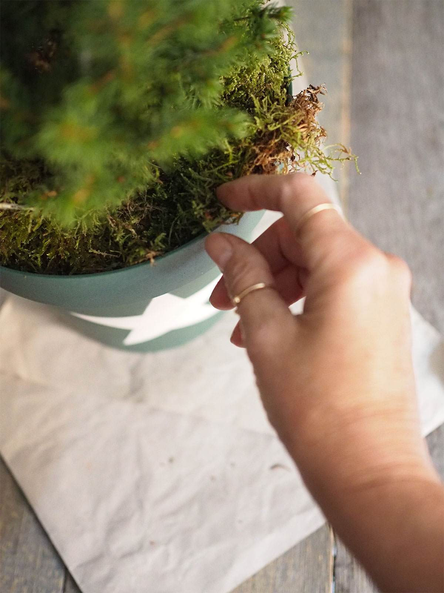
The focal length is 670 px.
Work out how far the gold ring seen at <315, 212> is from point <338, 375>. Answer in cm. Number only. 6.9
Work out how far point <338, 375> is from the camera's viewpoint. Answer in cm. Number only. 26.5
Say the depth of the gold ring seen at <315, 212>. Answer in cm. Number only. 28.0
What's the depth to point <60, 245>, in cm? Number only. 32.4
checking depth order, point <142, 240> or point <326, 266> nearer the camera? point <326, 266>
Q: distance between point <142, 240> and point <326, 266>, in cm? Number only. 9.3
